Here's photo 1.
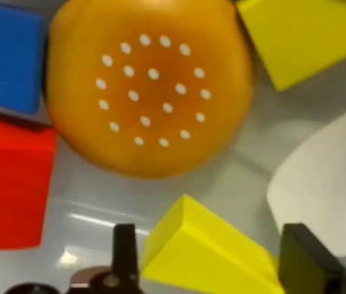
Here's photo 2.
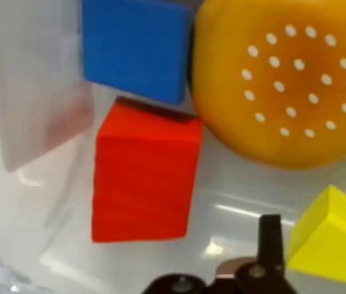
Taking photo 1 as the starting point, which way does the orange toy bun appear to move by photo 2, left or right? right
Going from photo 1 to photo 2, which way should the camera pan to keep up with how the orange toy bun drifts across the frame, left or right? right
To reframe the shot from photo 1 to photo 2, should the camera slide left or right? left
